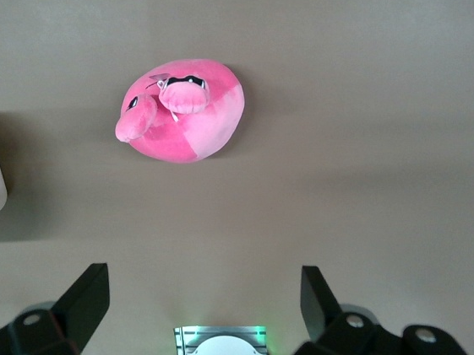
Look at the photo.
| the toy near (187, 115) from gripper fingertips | 26cm |
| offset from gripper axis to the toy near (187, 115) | left: 4cm / up: 8cm |
